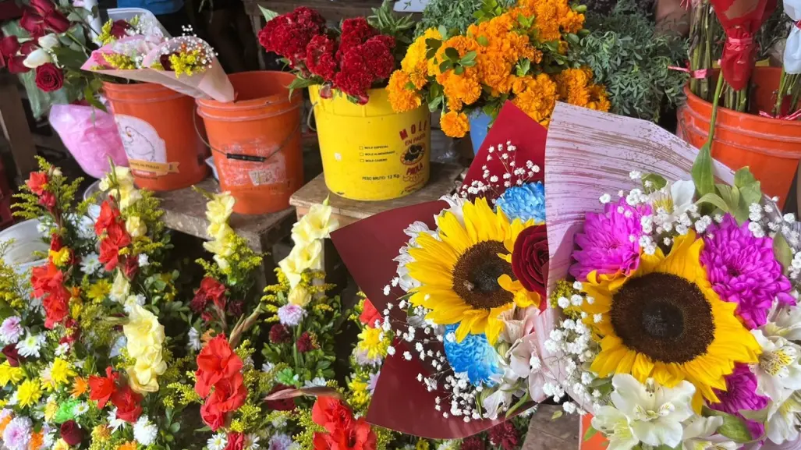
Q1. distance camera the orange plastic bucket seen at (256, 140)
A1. 7.5 feet

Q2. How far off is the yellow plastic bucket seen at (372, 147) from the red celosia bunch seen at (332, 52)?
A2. 0.8 feet

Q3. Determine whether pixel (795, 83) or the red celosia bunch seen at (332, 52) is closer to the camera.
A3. pixel (795, 83)

